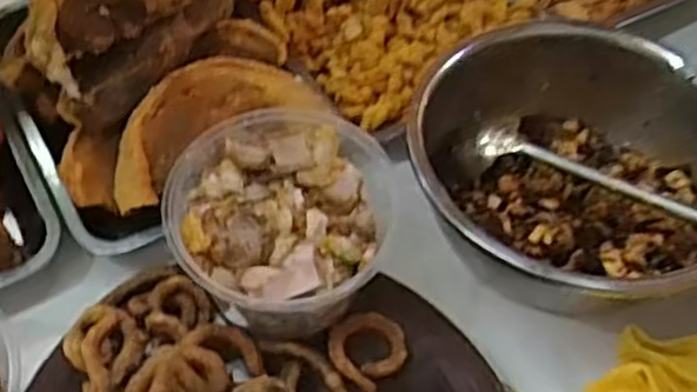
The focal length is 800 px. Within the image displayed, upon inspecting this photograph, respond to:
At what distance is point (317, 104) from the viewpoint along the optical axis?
72.9 centimetres

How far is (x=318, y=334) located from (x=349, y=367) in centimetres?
3.6

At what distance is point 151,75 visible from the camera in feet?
2.378

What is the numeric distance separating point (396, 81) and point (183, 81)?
0.202m

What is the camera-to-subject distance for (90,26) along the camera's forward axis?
678 millimetres

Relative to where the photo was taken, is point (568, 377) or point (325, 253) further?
point (568, 377)

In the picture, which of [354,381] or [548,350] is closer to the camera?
[354,381]

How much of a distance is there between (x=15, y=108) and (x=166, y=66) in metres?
0.154

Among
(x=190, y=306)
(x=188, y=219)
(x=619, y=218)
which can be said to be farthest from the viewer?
(x=619, y=218)

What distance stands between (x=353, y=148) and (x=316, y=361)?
0.529ft

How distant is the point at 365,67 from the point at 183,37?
0.577 feet

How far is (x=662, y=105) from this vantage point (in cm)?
73.5

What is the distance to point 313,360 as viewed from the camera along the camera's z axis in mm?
593

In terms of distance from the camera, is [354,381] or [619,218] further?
[619,218]

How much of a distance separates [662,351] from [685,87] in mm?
227

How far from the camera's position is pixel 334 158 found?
2.038 feet

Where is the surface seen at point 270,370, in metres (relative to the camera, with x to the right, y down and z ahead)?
(-0.058, 0.126, 0.584)

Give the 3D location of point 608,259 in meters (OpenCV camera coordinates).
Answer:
(0.207, 0.051, 0.680)

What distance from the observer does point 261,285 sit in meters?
0.556

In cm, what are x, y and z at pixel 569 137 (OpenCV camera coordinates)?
(20.5, -5.6, 78.5)

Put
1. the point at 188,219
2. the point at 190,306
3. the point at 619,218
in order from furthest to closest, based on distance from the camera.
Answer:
the point at 619,218, the point at 190,306, the point at 188,219

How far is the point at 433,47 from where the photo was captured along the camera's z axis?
2.652 ft

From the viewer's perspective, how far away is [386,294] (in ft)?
2.092
